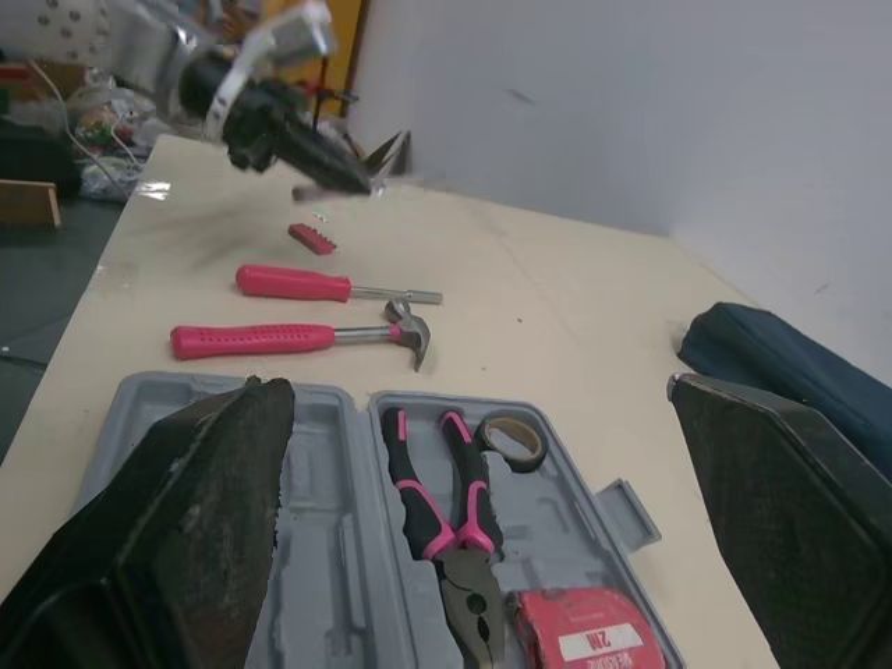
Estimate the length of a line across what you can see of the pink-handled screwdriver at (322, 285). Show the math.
Physical size: about 17.8 cm
Edge pixels: (235, 278), (441, 295)
Apparent size = sqrt((441 - 235)^2 + (295 - 278)^2) = 207 px
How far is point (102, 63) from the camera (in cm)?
35.6
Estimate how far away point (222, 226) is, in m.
0.512
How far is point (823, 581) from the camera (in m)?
0.063
